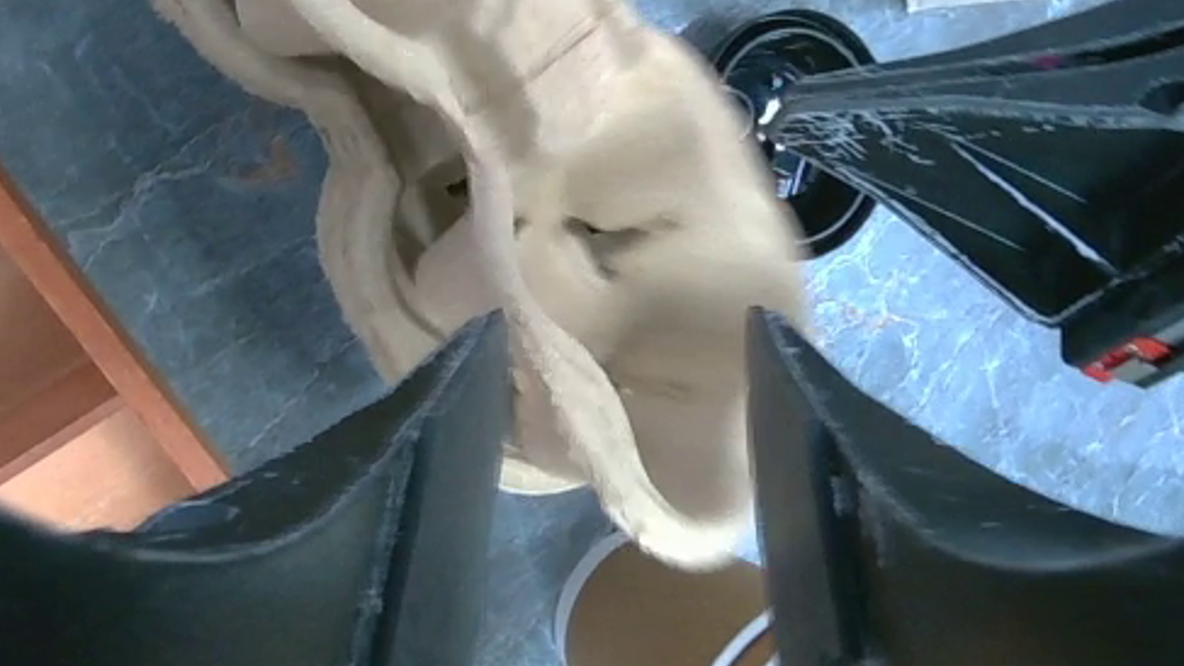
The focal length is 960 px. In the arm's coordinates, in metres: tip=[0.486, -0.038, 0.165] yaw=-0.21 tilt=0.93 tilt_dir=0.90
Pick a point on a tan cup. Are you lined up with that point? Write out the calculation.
Tan cup: at (672, 659)
Going straight down, the gripper lands at: (452, 276)
Error right in the picture ≈ 0.068 m
Error up in the picture ≈ -0.118 m
Picture right, in the arm's axes = (cos(yaw), sin(yaw)) = (cos(-0.21), sin(-0.21)) = (0.978, -0.208)
Picture up, in the arm's axes = (-sin(yaw), cos(yaw)) = (0.208, 0.978)
Move = error right × picture right + error up × picture up = 0.068 × (0.978, -0.208) + (-0.118) × (0.208, 0.978) = (0.042, -0.130) m
Goal = tip + move = (0.486, -0.038) + (0.042, -0.130) = (0.528, -0.168) m
Length of the move = √(0.042² + (-0.130)²) = 0.137 m
Lined up (within 0.02 m)? 0.137 ≥ 0.02, so no
